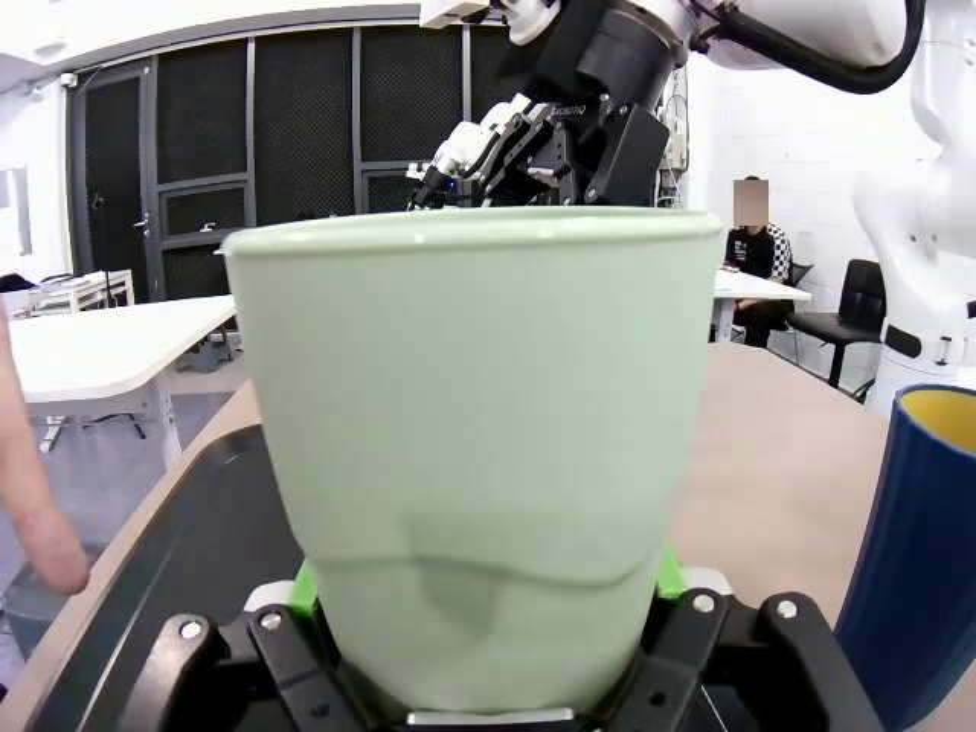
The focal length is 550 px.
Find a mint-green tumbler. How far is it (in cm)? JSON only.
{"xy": [479, 374], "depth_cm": 6.3}
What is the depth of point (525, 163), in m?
0.322
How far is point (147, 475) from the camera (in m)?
2.035
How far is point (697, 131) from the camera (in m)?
4.189
